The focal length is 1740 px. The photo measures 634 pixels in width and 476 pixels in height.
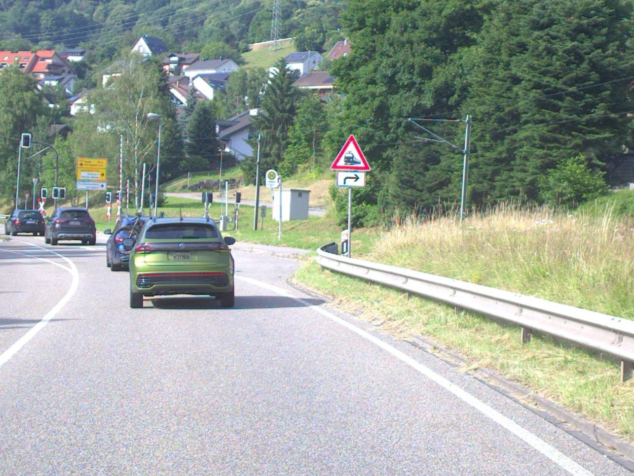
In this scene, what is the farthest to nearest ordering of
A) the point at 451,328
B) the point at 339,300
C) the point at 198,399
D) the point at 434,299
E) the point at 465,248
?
the point at 465,248
the point at 339,300
the point at 434,299
the point at 451,328
the point at 198,399

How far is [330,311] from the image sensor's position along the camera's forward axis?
2686cm

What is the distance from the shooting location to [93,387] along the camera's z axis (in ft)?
50.3

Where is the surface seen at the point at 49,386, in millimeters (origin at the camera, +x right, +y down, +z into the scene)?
(-2349, 1299, 15225)

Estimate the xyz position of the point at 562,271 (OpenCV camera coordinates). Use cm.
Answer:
(350, 47, 2483)

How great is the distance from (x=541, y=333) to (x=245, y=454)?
7.02 meters

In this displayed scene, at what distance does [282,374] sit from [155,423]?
161 inches

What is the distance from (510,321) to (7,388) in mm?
6868

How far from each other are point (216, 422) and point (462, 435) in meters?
1.86

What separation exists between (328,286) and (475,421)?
20321mm

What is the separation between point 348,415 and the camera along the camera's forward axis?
43.6 ft

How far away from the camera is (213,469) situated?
10.4m

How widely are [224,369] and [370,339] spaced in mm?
4490

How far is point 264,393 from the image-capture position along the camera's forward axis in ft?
48.4

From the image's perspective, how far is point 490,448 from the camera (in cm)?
1149

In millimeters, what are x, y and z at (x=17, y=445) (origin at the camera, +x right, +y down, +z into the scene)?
(-1984, 1365, 11481)

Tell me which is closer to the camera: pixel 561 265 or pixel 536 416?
pixel 536 416

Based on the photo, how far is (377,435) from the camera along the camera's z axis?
479 inches

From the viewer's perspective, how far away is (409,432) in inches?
483

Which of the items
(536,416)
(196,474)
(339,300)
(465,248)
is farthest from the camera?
(465,248)

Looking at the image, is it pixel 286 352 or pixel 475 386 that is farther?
pixel 286 352

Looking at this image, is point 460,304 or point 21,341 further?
point 460,304

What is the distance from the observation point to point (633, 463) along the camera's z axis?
1083cm
